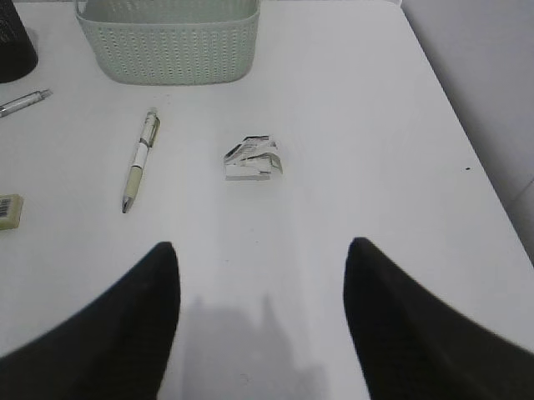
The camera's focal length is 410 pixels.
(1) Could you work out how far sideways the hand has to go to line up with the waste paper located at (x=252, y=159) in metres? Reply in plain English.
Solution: About 0.007m to the left.
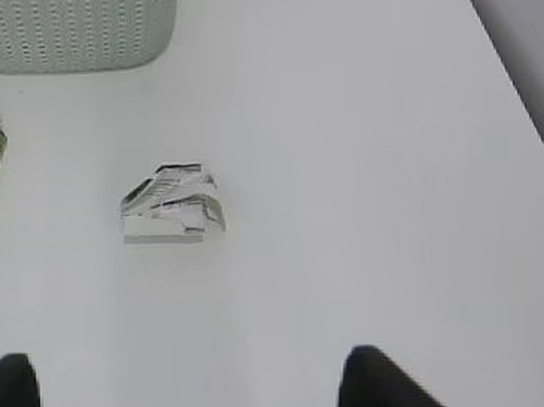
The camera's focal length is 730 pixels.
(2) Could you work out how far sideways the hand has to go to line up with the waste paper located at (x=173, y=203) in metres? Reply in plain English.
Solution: About 0.007m to the left.
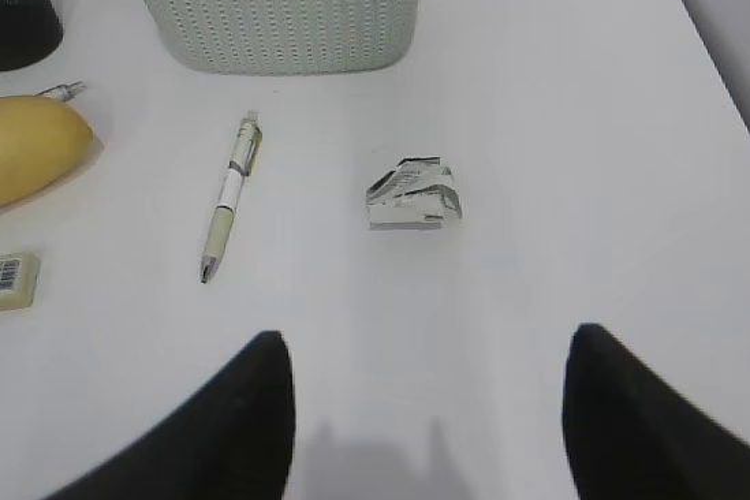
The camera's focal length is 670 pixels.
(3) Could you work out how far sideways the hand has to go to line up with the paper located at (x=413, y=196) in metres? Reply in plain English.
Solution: About 0.007m to the left.
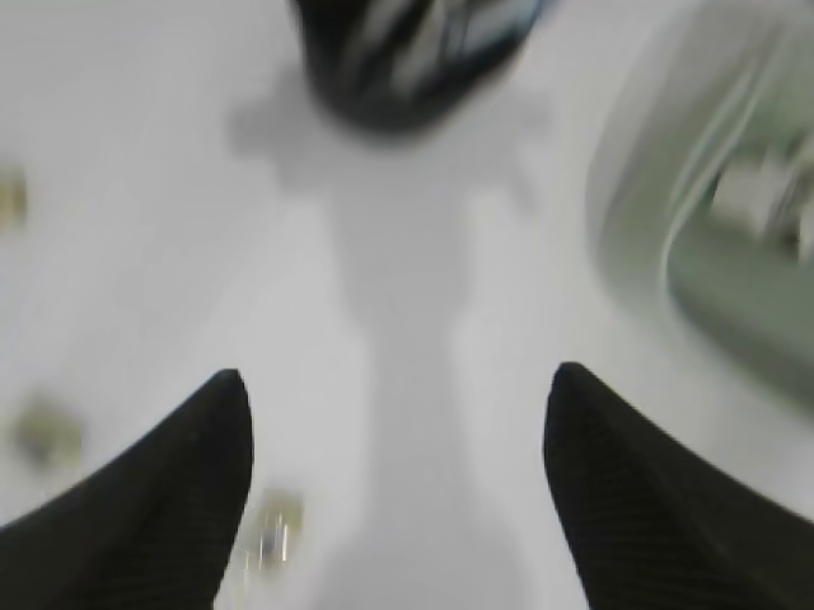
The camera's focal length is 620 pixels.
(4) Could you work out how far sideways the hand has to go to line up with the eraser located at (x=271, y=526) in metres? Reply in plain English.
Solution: About 0.061m to the left.
